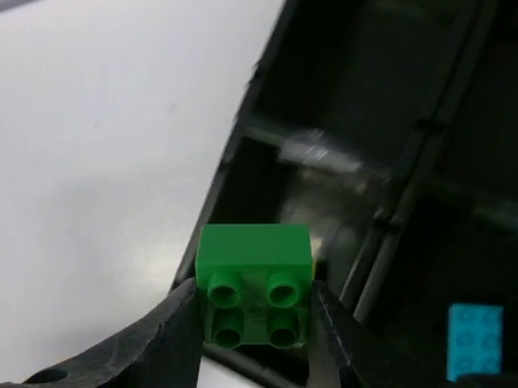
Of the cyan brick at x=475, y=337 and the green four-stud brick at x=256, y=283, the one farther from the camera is the cyan brick.
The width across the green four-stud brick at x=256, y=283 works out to 0.031 m.
